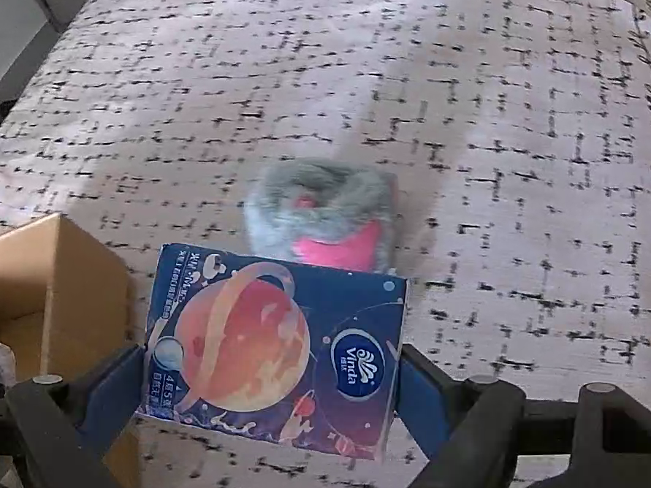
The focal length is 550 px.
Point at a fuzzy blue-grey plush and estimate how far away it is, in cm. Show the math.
Location: (350, 196)
Edge pixels: (245, 202), (393, 220)
Apparent span = sqrt((393 - 245)**2 + (220 - 202)**2) = 149 px
Physical span ~ 8.3 cm
Distance = focal length * physical span / apparent span = 550 * 8.3 / 149 = 30.6 cm
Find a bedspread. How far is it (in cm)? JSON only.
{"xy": [520, 55], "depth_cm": 38.6}
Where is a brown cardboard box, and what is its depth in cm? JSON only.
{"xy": [29, 272], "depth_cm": 37.4}
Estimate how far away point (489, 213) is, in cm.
32.3
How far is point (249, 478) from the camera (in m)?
0.28
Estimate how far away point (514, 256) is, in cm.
30.4
